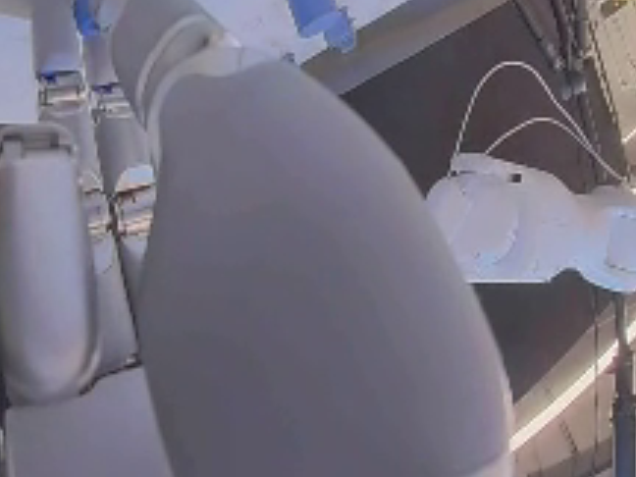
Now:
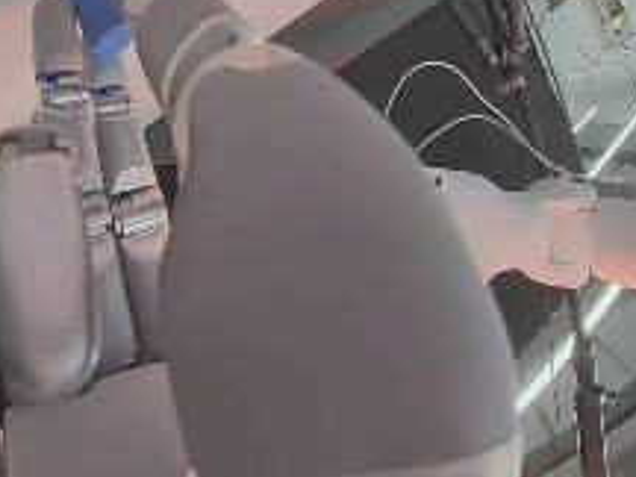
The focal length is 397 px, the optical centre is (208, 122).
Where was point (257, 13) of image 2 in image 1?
[372, 0]
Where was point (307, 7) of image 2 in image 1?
out of view
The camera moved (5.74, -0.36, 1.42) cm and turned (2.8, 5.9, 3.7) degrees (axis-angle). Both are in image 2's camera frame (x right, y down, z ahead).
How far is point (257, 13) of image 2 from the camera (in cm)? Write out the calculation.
Match in image 1: (372, 0)
Lens distortion: too large to triangulate
Depth by eye ≈ 29.4 cm
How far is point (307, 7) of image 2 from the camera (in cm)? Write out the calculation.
Match in image 1: out of view, so can't triangulate
Depth by eye ≈ 34.2 cm
